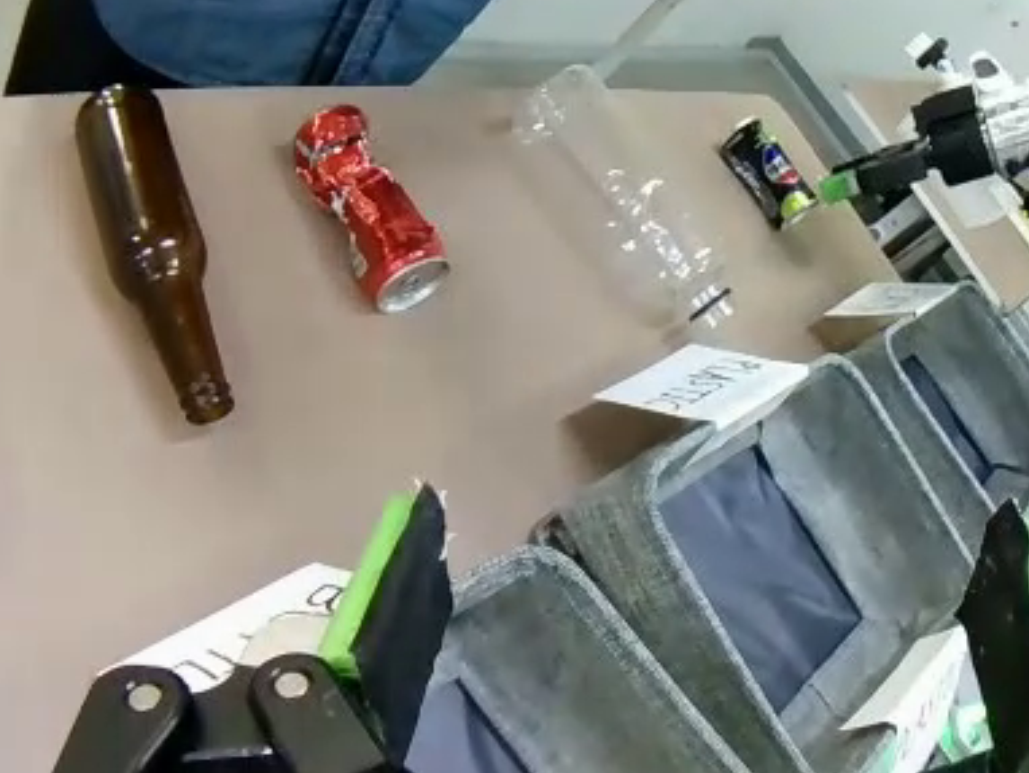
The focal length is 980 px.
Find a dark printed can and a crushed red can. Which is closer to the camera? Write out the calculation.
Dark printed can: pixel (758, 160), depth ≈ 99.8 cm
Crushed red can: pixel (391, 241), depth ≈ 57.5 cm
Comparison: 57.5 < 99.8
Closer: crushed red can
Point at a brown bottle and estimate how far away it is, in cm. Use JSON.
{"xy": [152, 241], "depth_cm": 45.5}
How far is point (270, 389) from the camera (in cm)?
50.8
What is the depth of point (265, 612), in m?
0.404
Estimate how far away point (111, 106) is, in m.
0.478
